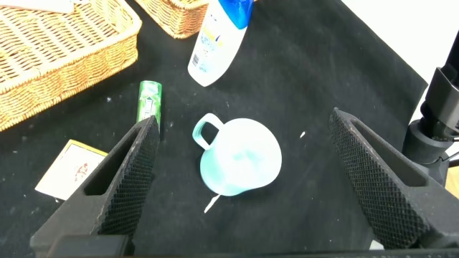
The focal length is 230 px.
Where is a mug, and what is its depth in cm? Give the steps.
Pixel: (241, 160)
Edges: (231, 121), (246, 190)
Size in the image = sqrt((246 - 231)^2 + (190 - 121)^2) = 71 px
True size ≈ 7.6 cm
Distance = focal length * true size / size in the image = 230 * 7.6 / 71 = 24.6 cm
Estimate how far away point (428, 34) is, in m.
0.622
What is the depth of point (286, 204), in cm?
34.0
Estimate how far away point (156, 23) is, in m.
0.397
